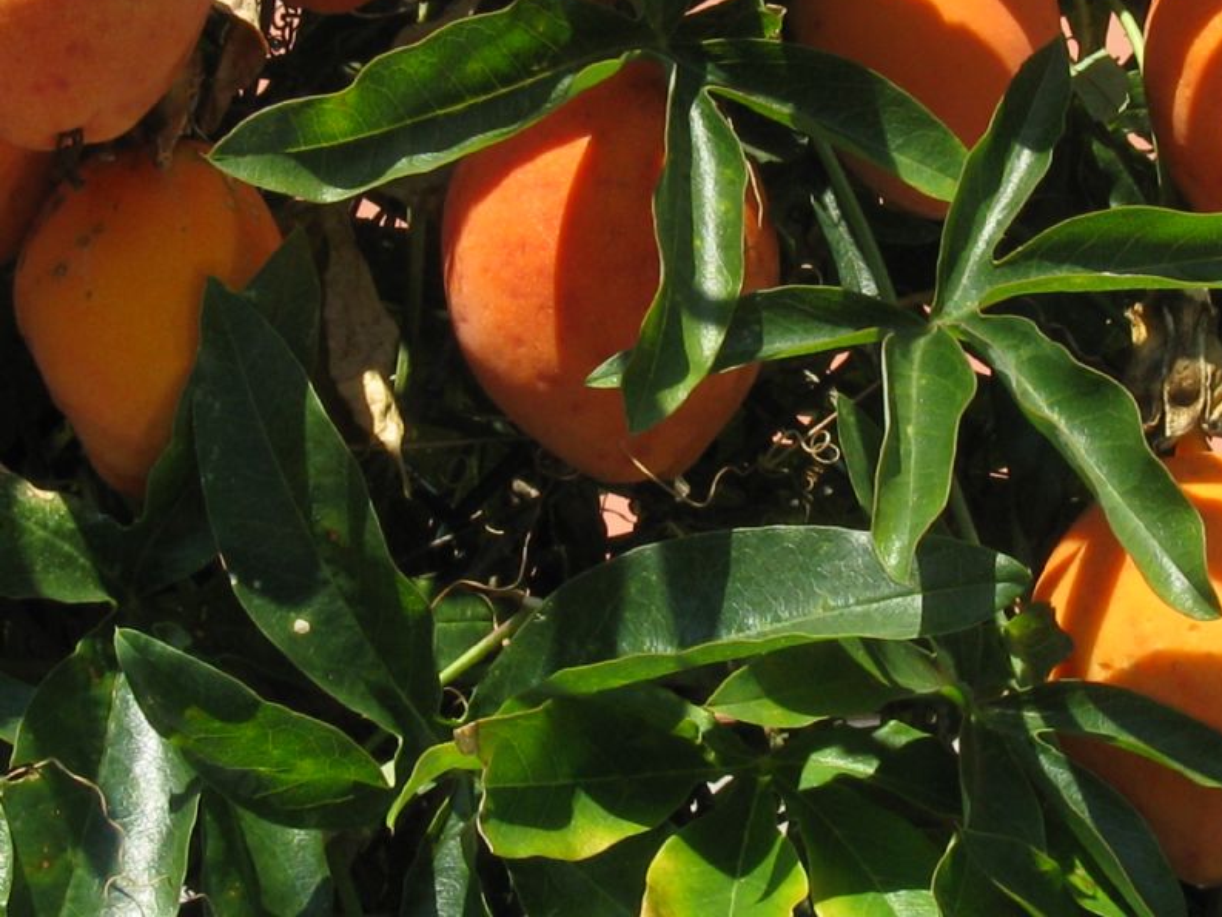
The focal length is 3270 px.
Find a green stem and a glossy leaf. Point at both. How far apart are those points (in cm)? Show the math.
Green stem: at (486, 646), depth: about 43.6 cm
Glossy leaf: at (737, 606), depth: about 40.4 cm
Gap in the image plane: about 3.5 cm
Depth gap = 43.6 - 40.4 = 3.2 cm
Straight-line distance = sqrt(gap in the image plane^2 + depth gap^2) = sqrt(3.5^2 + 3.2^2) = 4.7 cm
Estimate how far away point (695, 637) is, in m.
0.404
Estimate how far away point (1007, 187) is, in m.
0.420
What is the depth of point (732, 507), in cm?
49.0
